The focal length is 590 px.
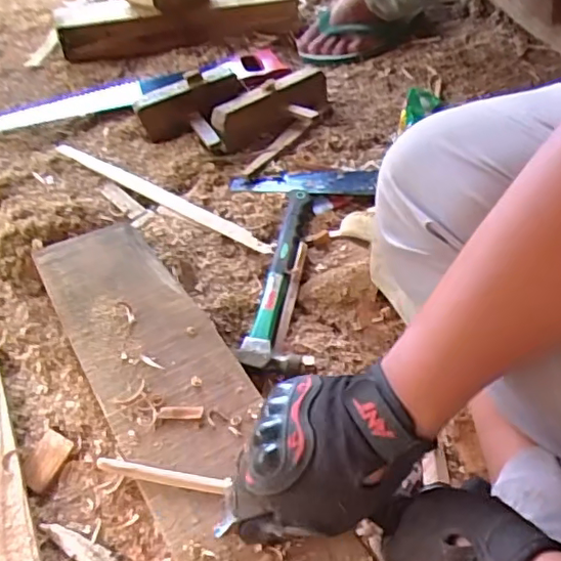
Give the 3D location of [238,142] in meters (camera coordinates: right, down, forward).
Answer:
(-0.059, -0.190, 0.821)

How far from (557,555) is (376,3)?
0.816 meters

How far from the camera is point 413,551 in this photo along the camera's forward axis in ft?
1.189

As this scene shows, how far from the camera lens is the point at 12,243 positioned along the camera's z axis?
2.249ft

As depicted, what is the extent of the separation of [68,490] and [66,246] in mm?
251

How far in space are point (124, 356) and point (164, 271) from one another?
11.7 centimetres

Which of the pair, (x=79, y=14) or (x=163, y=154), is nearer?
(x=163, y=154)

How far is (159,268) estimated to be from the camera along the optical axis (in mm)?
625

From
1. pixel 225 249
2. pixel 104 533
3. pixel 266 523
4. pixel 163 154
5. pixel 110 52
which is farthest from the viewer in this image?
pixel 110 52

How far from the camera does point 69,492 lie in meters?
0.531

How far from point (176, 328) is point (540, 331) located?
1.072ft

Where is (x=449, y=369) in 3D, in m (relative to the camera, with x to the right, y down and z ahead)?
(0.103, 0.054, 0.360)

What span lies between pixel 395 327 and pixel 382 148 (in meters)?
0.302

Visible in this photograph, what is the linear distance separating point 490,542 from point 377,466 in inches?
2.97

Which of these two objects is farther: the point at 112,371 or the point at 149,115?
the point at 149,115

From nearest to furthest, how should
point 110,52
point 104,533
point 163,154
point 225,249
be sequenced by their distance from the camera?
point 104,533, point 225,249, point 163,154, point 110,52

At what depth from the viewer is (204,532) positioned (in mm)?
434

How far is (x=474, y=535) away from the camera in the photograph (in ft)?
1.103

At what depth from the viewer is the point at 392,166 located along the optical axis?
469mm

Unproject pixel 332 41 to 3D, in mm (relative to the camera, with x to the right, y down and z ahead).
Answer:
(88, -409, 1018)

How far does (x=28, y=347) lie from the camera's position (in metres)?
0.621

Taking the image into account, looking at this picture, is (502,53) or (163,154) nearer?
(163,154)

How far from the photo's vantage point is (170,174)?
2.581 feet
